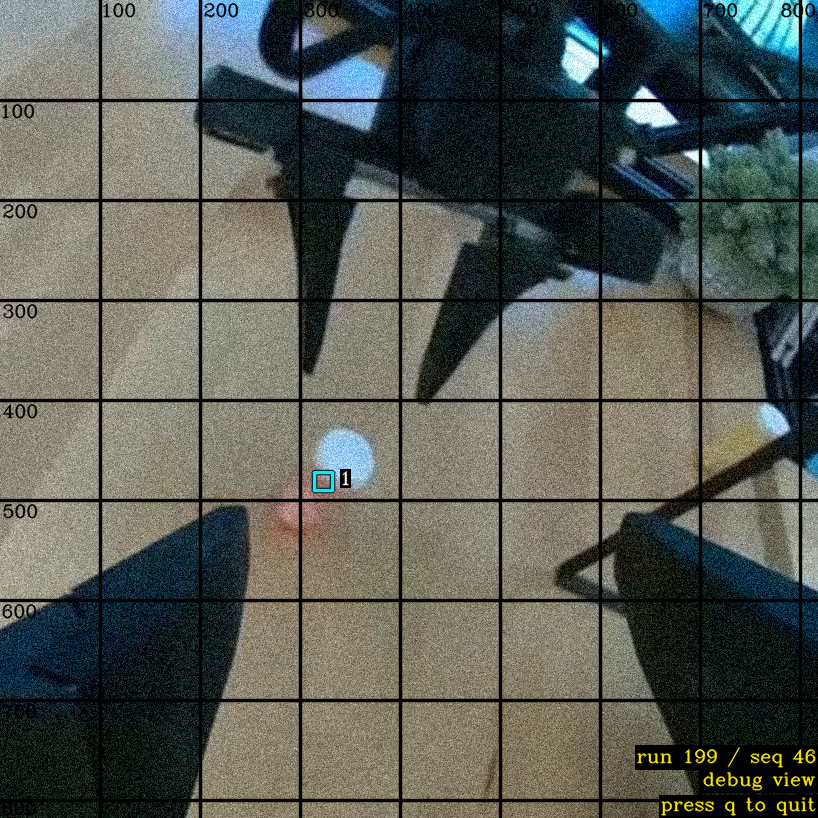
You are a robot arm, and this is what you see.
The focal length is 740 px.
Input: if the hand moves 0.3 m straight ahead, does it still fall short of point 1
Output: no
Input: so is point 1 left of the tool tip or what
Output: yes
